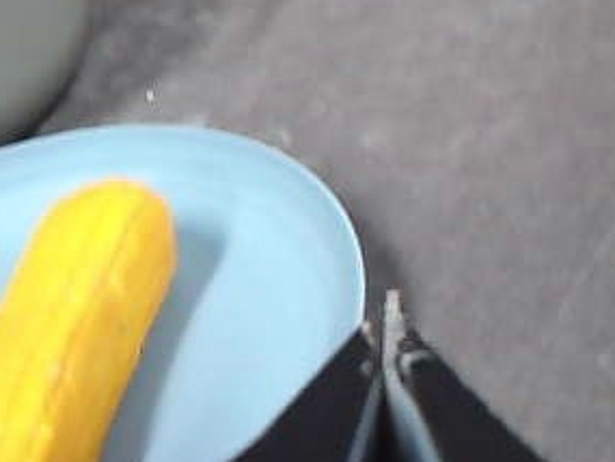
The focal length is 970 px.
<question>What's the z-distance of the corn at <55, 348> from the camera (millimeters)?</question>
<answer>262 mm</answer>
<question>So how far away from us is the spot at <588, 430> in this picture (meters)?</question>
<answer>0.254 m</answer>
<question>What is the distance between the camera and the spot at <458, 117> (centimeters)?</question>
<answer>37.2 cm</answer>
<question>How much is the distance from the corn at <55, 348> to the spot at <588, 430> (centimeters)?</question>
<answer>14.0 cm</answer>
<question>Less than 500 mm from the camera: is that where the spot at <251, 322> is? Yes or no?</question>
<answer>yes</answer>
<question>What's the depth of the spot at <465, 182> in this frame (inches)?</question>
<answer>13.4 in</answer>
